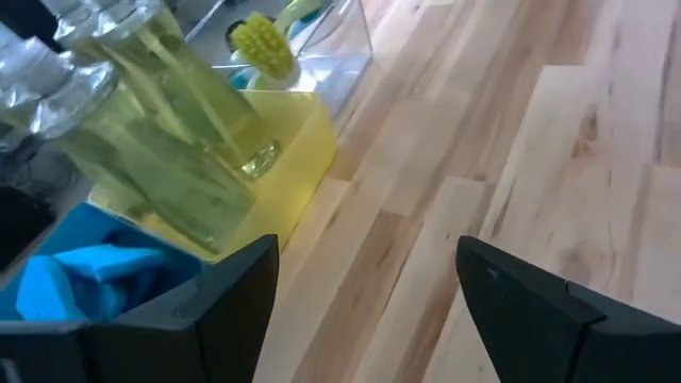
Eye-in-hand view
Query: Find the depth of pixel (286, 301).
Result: about 29.8 cm
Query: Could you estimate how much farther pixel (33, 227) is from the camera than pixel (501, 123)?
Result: about 187.9 cm
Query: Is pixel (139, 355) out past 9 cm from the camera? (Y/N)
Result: N
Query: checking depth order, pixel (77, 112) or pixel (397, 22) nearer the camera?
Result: pixel (77, 112)
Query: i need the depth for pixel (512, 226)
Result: about 26.1 cm
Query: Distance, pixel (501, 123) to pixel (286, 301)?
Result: about 25.2 cm
